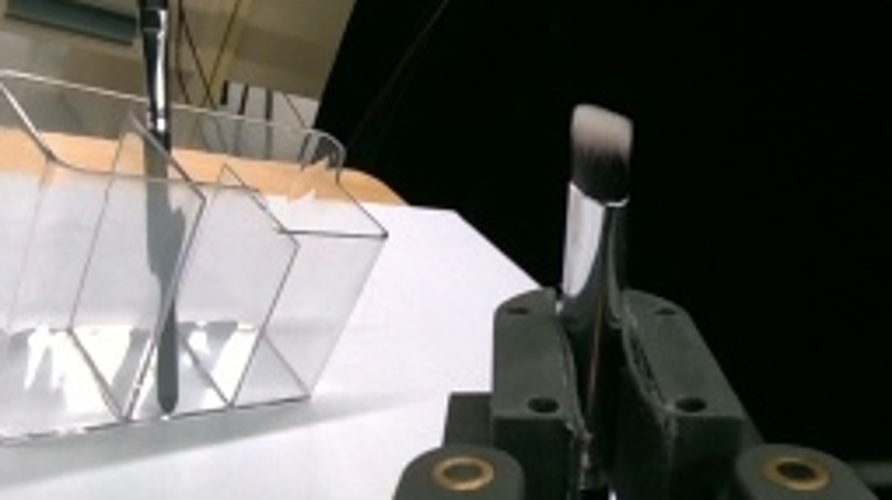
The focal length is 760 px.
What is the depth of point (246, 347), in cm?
28.6
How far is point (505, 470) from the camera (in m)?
0.072
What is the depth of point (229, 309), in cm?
26.8
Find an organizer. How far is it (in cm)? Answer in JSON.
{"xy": [166, 267], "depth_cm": 24.0}
